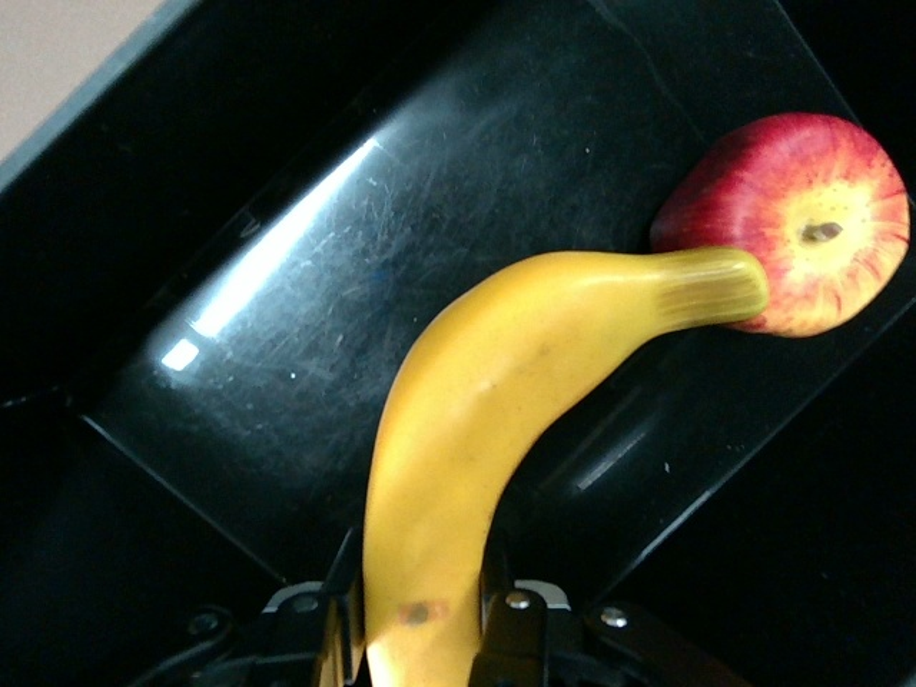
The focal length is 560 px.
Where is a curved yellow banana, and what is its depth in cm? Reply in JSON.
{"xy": [510, 357], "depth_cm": 12.7}
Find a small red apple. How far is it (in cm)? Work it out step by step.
Location: (799, 189)
Edges: (714, 146), (872, 298)
Apparent size = sqrt((872 - 714)^2 + (298 - 146)^2) = 219 px
True size ≈ 6.9 cm
Depth = focal length * true size / apparent size = 560 * 6.9 / 219 = 17.6 cm
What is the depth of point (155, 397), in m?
0.205
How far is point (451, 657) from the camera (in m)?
0.131
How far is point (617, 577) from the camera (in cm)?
24.6
